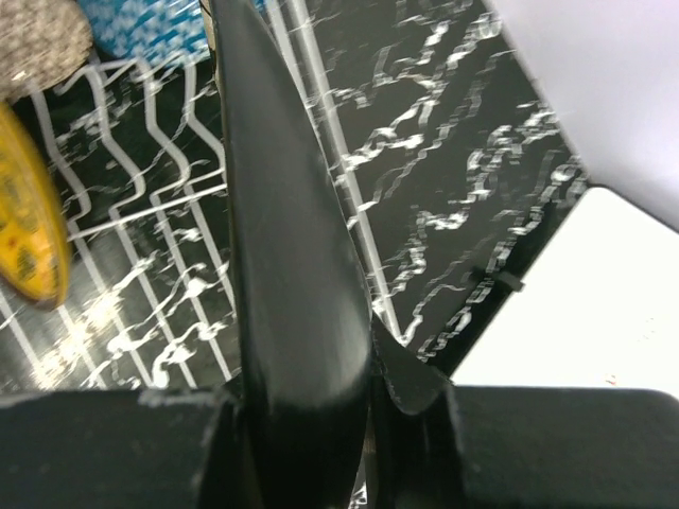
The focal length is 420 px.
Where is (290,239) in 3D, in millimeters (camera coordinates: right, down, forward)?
(-9, -3, 71)

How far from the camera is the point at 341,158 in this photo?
418mm

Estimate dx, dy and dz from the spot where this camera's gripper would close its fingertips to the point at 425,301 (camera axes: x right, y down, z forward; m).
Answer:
(0.098, 0.031, 0.337)

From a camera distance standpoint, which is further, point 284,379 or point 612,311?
point 612,311

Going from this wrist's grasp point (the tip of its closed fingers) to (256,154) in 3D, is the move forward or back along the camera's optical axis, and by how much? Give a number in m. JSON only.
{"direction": "back", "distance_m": 0.073}

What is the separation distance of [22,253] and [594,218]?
1.960ft

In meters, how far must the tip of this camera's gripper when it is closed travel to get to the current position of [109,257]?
0.27

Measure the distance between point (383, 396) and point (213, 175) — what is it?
335 mm

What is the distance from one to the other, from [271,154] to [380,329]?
0.192 feet

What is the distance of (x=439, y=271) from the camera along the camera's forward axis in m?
0.49

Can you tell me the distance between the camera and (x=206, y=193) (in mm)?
367

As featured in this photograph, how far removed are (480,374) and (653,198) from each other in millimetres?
335

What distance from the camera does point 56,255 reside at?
231mm

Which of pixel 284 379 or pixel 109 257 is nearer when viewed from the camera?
pixel 284 379

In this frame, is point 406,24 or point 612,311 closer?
point 406,24

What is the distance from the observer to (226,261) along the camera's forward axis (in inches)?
15.03

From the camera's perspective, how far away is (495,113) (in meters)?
0.50

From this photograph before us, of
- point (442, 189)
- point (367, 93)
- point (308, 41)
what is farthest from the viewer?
point (442, 189)

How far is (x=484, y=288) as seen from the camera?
52.3 centimetres

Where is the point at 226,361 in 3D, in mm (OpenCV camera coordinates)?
(-111, 97, 393)

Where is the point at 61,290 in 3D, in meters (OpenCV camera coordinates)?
(-0.167, 0.018, 0.243)

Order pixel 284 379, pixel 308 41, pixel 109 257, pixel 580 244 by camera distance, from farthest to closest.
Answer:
pixel 580 244, pixel 308 41, pixel 109 257, pixel 284 379

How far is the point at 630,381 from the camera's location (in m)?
0.47

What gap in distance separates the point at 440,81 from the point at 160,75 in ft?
0.94

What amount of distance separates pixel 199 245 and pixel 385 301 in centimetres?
20.6

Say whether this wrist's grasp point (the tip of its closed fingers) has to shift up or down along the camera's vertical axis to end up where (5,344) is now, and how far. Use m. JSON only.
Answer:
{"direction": "down", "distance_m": 0.046}

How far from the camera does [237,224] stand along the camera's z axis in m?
0.07
